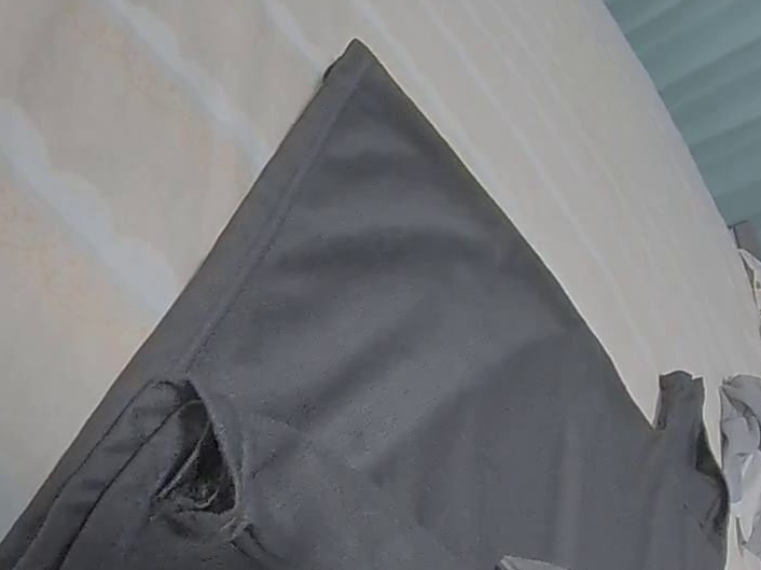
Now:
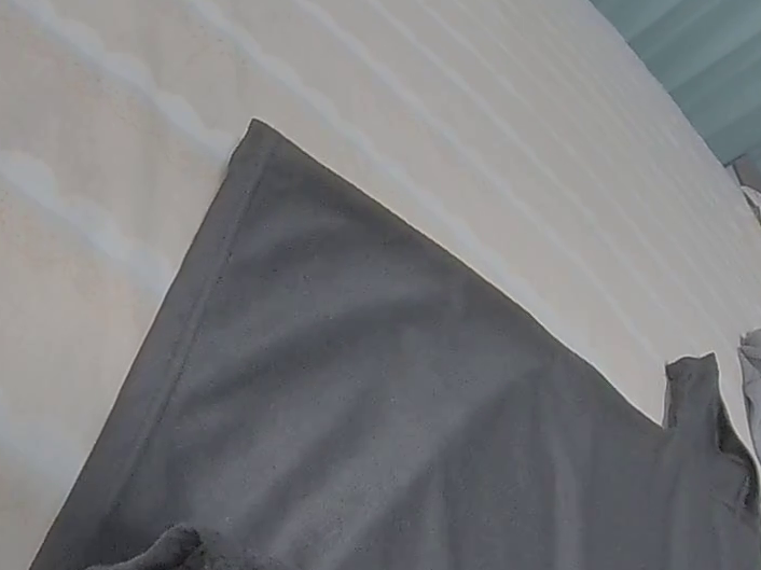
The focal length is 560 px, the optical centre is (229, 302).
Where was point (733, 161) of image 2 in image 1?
[734, 224]
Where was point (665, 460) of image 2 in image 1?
[652, 457]
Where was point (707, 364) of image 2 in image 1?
[696, 386]
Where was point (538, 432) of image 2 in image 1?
[556, 390]
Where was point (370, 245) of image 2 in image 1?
[437, 179]
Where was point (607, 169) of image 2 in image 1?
[628, 190]
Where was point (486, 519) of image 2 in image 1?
[509, 453]
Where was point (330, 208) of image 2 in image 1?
[407, 137]
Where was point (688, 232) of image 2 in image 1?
[690, 269]
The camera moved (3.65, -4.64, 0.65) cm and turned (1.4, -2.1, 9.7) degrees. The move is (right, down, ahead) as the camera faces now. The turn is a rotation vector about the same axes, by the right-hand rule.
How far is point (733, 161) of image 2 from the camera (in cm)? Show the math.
In image 1: (734, 224)
Lens distortion: too large to triangulate
Depth ≈ 134.0 cm
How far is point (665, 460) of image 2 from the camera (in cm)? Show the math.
In image 1: (652, 457)
Lens distortion: too large to triangulate
Depth ≈ 34.2 cm
